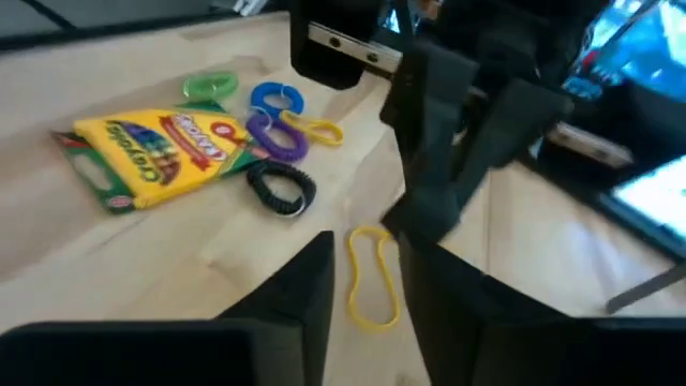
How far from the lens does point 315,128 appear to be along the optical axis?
329mm

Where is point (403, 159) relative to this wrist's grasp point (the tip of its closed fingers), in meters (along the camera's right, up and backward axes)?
(0.019, 0.034, -0.058)

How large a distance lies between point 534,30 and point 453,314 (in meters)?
0.138

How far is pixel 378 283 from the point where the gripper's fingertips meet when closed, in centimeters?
13.1

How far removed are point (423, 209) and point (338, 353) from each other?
0.102 metres

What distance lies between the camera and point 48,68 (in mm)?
234

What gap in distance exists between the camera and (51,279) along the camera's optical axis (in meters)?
0.151

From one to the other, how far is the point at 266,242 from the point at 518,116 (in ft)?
0.500

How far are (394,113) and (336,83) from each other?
42mm

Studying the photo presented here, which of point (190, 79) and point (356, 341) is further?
point (190, 79)

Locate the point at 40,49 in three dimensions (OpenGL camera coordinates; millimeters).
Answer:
(-210, 99, -241)

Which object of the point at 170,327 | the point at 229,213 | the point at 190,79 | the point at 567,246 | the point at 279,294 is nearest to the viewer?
the point at 170,327

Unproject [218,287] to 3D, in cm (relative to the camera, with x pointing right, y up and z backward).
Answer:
(-6.4, -5.0, -18.2)

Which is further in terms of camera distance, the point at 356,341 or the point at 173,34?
the point at 173,34

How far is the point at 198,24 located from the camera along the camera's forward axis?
14.65 inches

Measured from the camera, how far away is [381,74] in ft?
0.590

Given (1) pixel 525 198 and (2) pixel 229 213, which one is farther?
(1) pixel 525 198

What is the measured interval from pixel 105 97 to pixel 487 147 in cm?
24.6

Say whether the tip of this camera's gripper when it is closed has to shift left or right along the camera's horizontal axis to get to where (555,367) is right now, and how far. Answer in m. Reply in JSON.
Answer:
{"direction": "right", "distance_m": 0.016}

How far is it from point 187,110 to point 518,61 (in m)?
0.213

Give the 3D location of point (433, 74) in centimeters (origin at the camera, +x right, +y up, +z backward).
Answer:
(3.7, 4.7, -14.1)

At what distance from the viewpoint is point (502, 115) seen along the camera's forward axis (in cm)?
14.2

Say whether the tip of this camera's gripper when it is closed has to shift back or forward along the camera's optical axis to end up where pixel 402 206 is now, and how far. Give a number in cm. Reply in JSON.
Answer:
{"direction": "forward", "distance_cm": 2.5}

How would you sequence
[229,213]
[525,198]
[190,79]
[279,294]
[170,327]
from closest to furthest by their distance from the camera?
[170,327]
[279,294]
[229,213]
[190,79]
[525,198]

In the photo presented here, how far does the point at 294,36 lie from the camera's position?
0.173 metres

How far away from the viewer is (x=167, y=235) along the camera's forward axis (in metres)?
0.189

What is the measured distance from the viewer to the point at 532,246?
1.176ft
